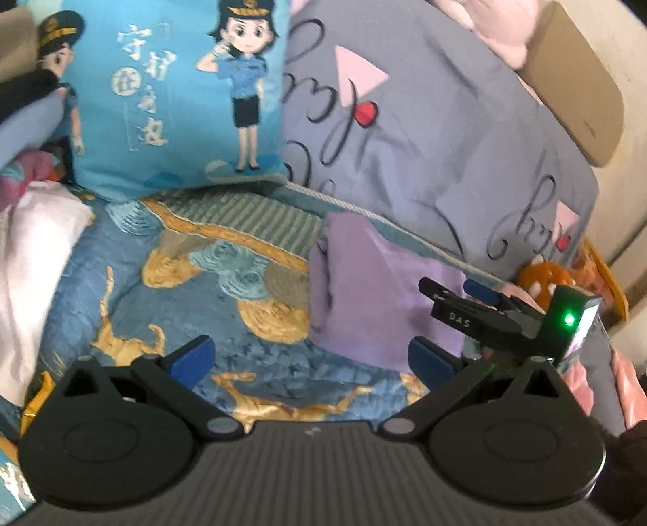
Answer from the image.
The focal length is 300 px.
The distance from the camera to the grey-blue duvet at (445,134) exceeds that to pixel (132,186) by 14.6 cm.
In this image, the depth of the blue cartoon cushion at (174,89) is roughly 27.8 cm.
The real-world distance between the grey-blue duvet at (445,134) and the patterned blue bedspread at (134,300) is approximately 55.3 cm.
